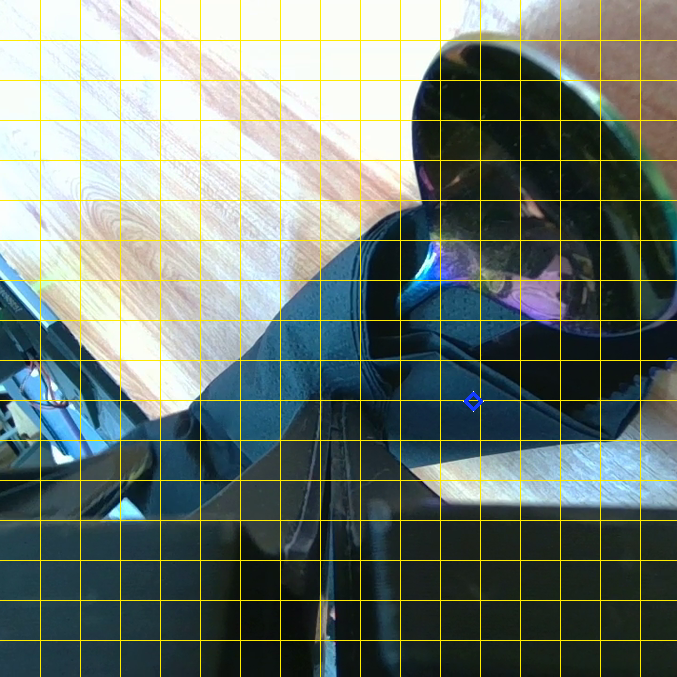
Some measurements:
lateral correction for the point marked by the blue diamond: Right
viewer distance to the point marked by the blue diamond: 4 inches
